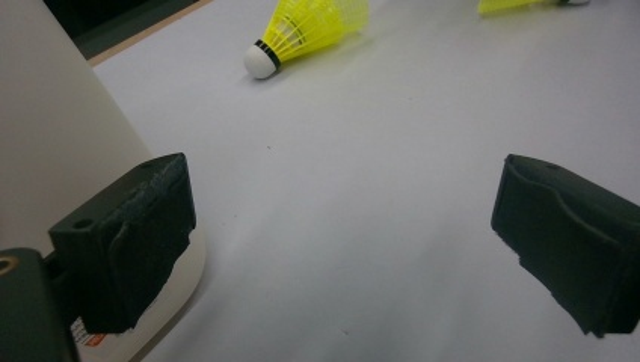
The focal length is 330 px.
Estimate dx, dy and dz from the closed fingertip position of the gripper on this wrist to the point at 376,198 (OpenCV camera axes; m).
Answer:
(0.019, 0.007, 0.058)

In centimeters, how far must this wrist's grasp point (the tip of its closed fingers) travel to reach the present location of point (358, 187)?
6.6

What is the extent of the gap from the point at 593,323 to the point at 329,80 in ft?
0.735

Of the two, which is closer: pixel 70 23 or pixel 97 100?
pixel 97 100

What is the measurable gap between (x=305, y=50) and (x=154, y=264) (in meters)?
0.237

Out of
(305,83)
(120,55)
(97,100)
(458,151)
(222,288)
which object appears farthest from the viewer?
(120,55)

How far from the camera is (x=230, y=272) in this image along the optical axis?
155mm

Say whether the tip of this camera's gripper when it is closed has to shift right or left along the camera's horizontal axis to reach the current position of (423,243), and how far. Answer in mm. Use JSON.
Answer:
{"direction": "right", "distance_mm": 37}

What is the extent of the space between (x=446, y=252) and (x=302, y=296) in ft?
0.213

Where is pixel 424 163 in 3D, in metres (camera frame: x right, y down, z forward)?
(0.057, -0.010, 0.180)

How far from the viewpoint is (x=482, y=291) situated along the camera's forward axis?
12.8cm

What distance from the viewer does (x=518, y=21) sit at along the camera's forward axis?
26.9cm

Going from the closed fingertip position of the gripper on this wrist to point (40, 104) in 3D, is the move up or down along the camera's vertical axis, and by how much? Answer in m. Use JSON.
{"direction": "up", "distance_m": 0.024}

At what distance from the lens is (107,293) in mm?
64

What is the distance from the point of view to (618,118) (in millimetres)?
177

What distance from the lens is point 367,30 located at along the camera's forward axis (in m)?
0.305

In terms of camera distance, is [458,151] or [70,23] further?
[70,23]

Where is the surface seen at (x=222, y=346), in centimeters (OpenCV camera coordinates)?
(-3.9, 6.7, 13.2)

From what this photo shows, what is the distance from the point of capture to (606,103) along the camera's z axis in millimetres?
186

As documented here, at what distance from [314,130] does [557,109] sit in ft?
0.477

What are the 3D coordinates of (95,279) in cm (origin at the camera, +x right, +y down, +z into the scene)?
(-4.4, 1.9, 6.3)

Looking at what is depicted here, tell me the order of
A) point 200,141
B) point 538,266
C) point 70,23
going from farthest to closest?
point 70,23, point 200,141, point 538,266

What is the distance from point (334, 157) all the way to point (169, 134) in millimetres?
132

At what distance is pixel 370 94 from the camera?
0.233 meters

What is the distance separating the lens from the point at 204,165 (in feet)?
0.699

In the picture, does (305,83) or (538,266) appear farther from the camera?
(305,83)

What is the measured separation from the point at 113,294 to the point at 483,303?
123 mm
